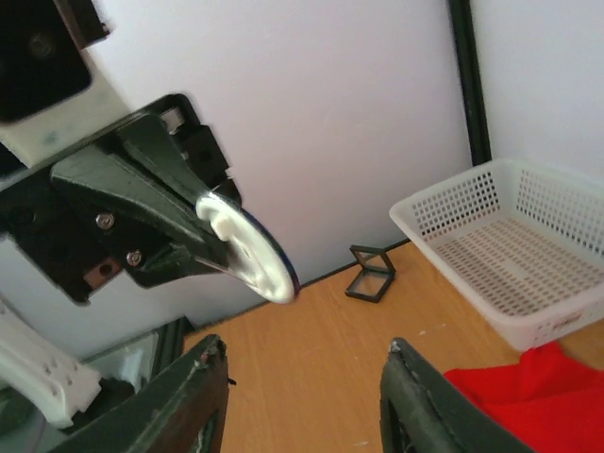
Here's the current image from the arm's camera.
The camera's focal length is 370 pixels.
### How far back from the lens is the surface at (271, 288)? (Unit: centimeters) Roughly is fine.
11 centimeters

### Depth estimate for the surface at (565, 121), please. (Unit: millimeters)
549 millimeters

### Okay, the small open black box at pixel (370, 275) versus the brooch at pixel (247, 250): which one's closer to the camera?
The brooch

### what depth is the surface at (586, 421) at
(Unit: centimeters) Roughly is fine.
38 centimeters

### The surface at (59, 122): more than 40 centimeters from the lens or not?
No

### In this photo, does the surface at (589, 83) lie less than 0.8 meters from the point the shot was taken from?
Yes

